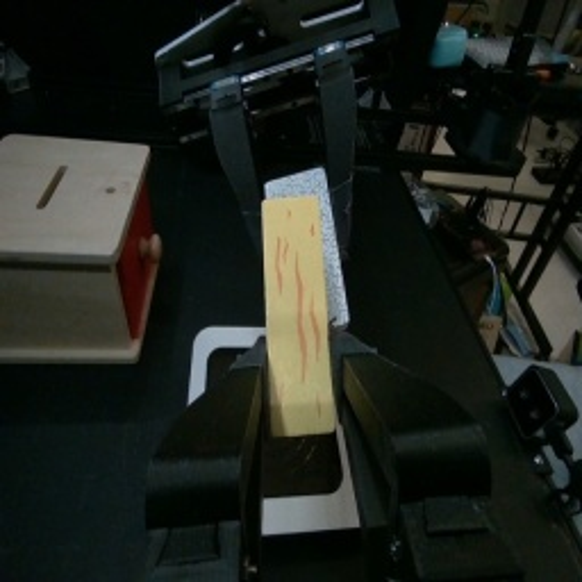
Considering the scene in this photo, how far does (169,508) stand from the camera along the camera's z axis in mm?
71

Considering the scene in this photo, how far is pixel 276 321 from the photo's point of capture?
123 millimetres

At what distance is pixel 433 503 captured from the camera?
0.238ft

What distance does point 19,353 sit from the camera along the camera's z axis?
0.324m
